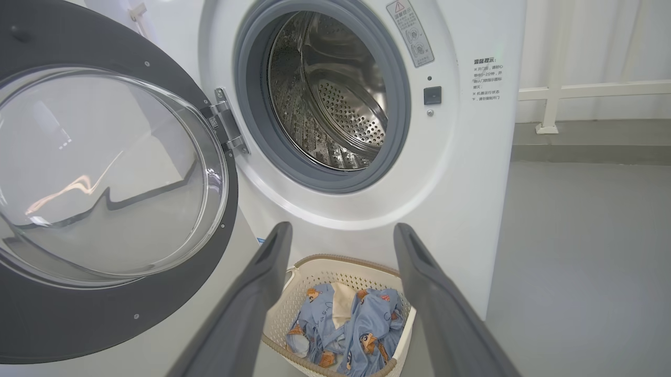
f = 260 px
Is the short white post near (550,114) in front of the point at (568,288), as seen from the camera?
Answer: no
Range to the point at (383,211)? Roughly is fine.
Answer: Close to 485 mm.
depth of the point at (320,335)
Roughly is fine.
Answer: It's 521 mm away.
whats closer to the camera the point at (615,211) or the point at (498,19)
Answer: That's the point at (498,19).
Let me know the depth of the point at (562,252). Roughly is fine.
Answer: 627 mm or so.
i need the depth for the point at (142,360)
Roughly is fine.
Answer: About 635 mm from the camera.
